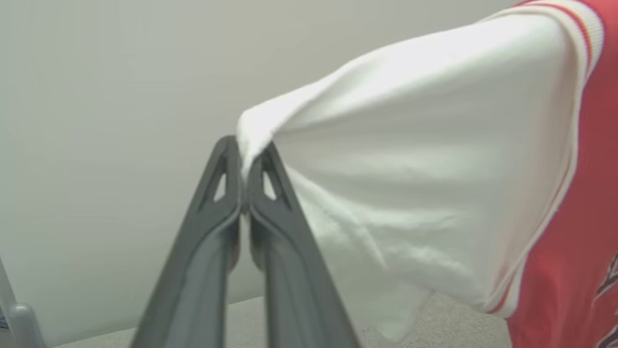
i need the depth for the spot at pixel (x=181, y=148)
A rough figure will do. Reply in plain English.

Along the camera's viewing axis, the spot at pixel (x=181, y=148) is 63 cm out.

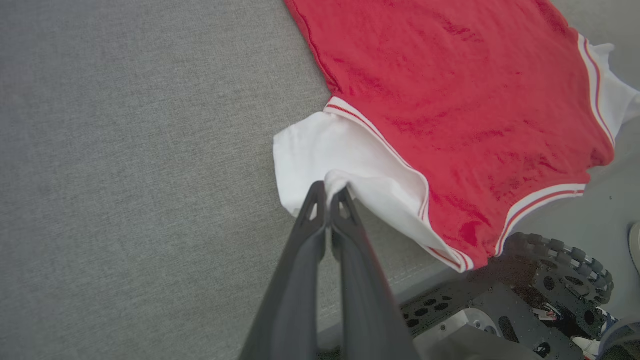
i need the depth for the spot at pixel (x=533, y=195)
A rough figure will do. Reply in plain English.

Along the camera's viewing axis, the spot at pixel (x=533, y=195) is 22 cm out.

